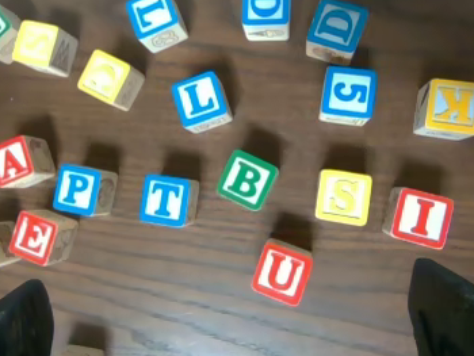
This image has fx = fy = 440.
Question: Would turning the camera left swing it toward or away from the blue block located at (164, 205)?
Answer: toward

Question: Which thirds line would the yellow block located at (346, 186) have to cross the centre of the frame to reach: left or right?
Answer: left

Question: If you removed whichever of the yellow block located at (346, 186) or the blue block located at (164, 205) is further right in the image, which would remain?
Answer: the blue block

